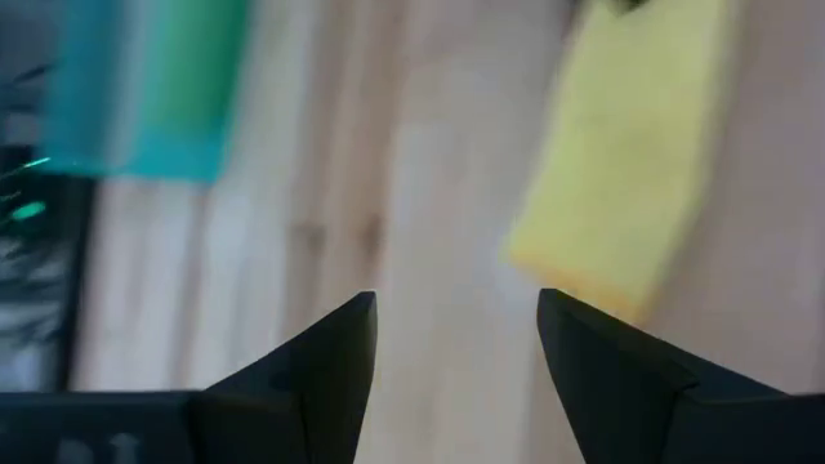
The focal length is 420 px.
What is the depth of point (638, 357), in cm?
6.7
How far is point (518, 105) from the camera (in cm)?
19.3
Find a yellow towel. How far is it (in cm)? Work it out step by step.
Position in the image: (614, 199)
Endpoints: (550, 119), (709, 169)
Size in pixels = sqrt((709 - 550)^2 + (169 - 119)^2) = 167 px
Actual size: about 6.3 cm
Depth = focal length * actual size / size in pixels = 420 * 6.3 / 167 = 15.8 cm
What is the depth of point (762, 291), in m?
0.138
